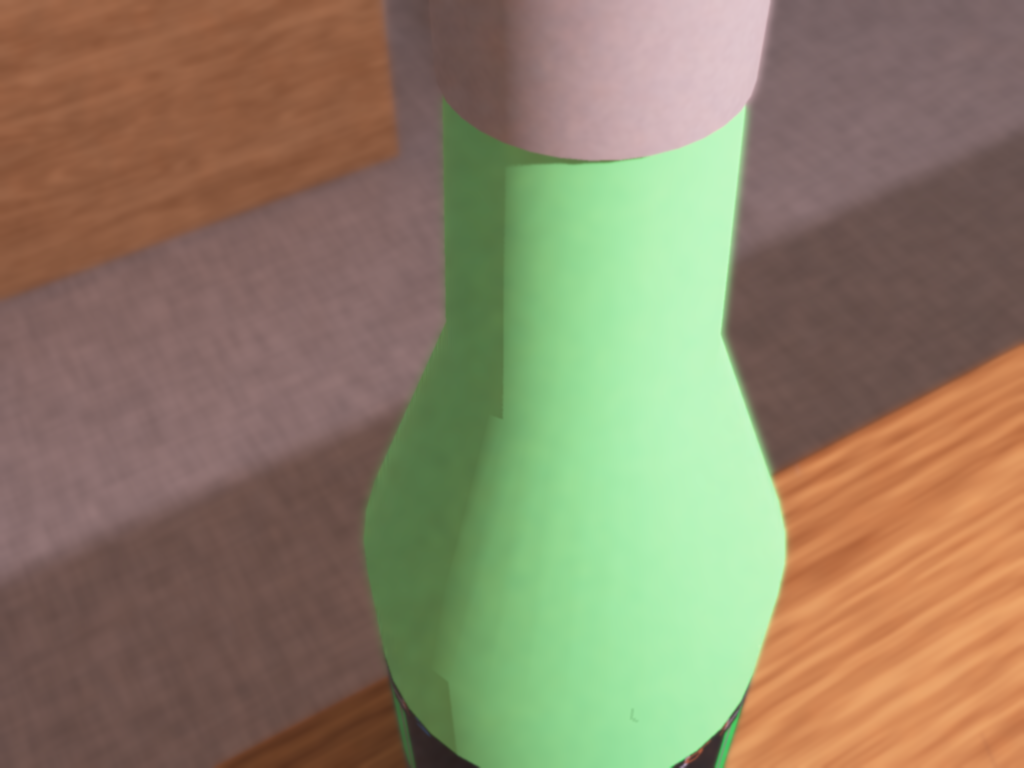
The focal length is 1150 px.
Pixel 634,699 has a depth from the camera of 144 millimetres.
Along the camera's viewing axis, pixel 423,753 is 179 millimetres out.
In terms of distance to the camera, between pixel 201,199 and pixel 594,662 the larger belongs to pixel 201,199.
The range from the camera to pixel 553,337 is 114 millimetres.
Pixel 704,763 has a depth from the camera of 174 millimetres.
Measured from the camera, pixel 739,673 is 156 millimetres away.
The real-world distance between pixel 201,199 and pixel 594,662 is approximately 1244 millimetres.
